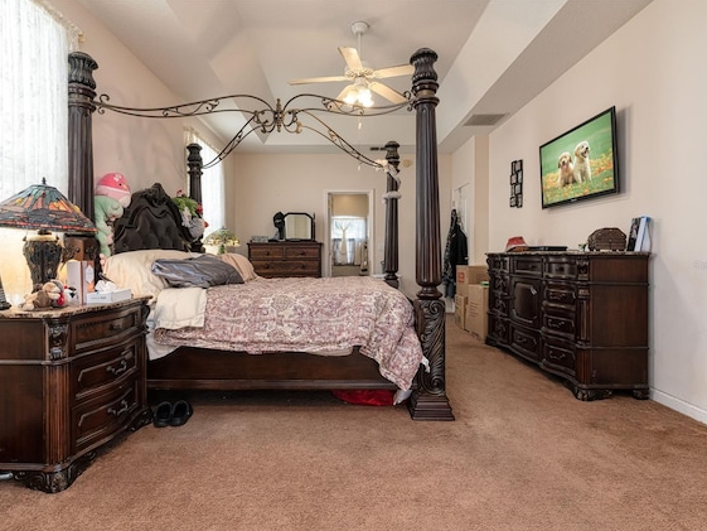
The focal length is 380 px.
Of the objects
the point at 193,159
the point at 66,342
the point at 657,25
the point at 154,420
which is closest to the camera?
the point at 66,342

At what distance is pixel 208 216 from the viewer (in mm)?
5095

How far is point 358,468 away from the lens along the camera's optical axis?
183cm

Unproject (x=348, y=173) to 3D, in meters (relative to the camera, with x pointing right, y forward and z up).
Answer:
(-0.10, 6.82, 1.64)

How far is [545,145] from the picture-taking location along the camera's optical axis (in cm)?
405

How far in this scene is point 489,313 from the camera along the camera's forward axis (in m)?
4.47

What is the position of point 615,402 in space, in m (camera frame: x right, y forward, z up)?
(1.80, 2.74, -0.95)

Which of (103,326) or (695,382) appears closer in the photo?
(103,326)

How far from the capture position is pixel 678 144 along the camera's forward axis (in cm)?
261

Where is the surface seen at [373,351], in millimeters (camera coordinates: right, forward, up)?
(121, 2396, -534)

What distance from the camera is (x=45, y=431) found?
158 cm

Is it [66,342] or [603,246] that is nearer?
[66,342]

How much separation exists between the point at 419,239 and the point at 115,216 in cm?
218

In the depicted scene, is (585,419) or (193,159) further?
(193,159)

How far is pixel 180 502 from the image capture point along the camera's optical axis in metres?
1.54

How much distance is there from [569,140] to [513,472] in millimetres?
3068

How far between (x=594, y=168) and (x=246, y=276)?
3256 millimetres

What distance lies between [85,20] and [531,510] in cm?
387

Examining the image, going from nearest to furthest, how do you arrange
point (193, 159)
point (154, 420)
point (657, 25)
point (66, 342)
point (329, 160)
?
point (66, 342) < point (154, 420) < point (657, 25) < point (193, 159) < point (329, 160)

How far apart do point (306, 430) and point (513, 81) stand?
380cm

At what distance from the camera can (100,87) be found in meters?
2.80

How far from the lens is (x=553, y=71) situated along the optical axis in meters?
3.77

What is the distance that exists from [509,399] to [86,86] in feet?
11.5
